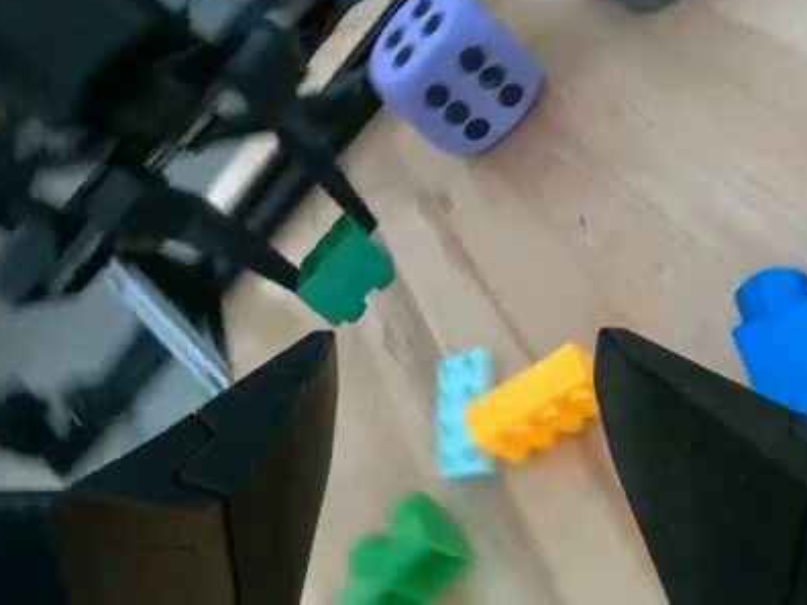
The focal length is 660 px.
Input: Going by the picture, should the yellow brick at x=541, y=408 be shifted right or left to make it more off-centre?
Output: right
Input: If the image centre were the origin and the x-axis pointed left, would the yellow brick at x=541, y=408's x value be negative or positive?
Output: negative
